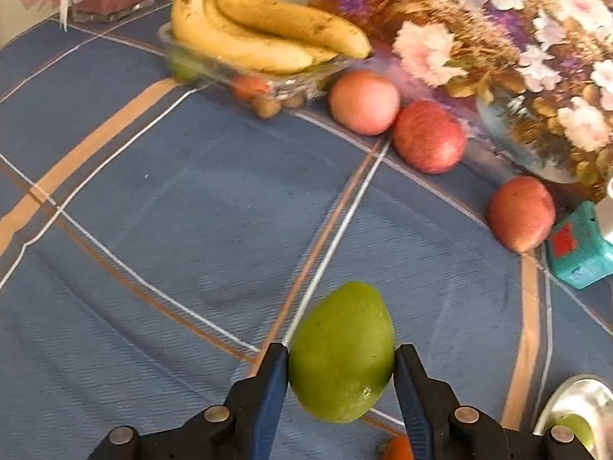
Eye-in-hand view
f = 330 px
**Question:** Width across the green mango seen at (341, 351), please. [centimetres]
**Answer:** 3.7cm

**Question:** please estimate depth for the green mango seen at (341, 351)
[centimetres]
**Answer:** 10.2cm

